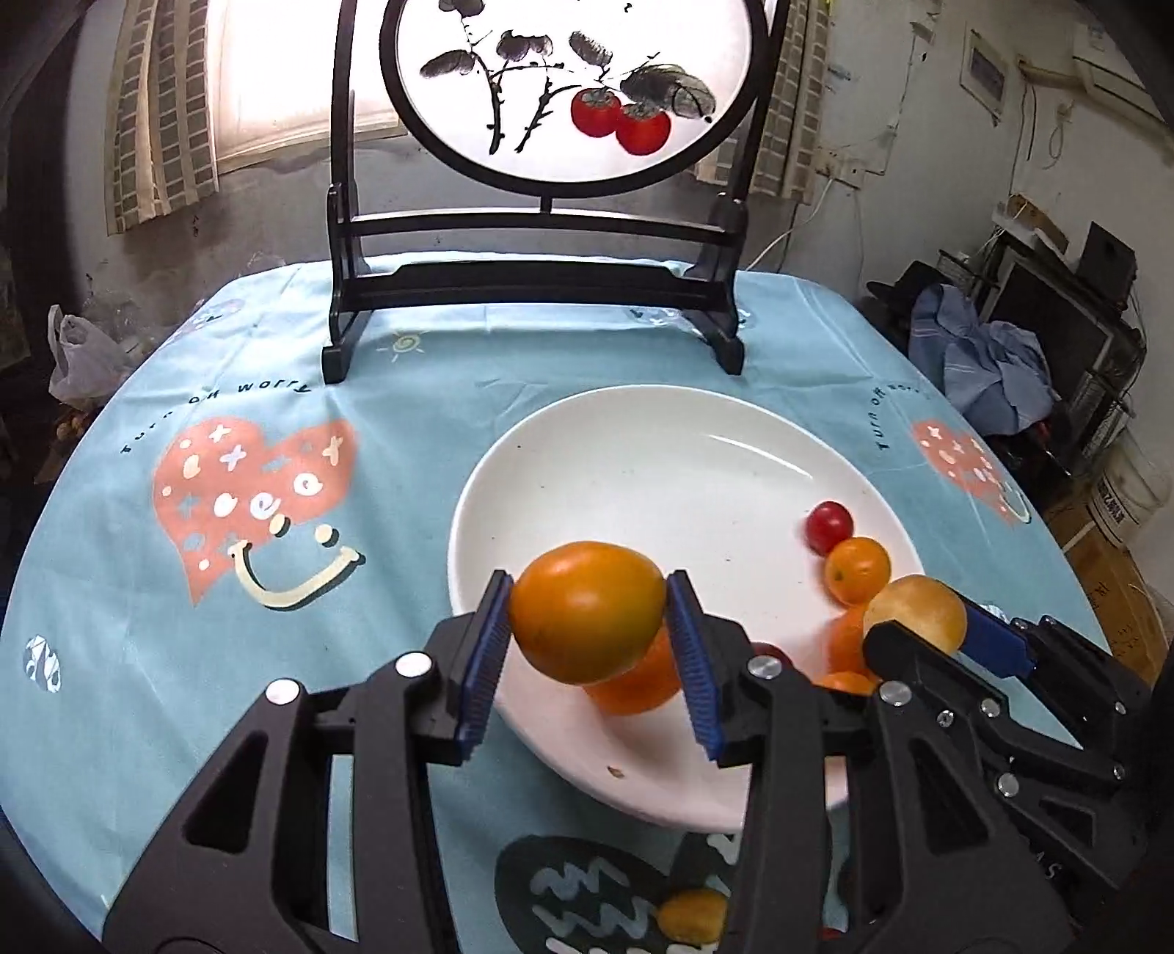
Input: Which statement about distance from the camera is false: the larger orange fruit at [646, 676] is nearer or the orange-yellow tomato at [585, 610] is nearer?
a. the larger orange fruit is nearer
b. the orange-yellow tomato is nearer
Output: a. the larger orange fruit is nearer
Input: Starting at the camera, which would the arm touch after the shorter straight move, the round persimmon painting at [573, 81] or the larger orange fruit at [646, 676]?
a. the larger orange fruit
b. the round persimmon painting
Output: a. the larger orange fruit
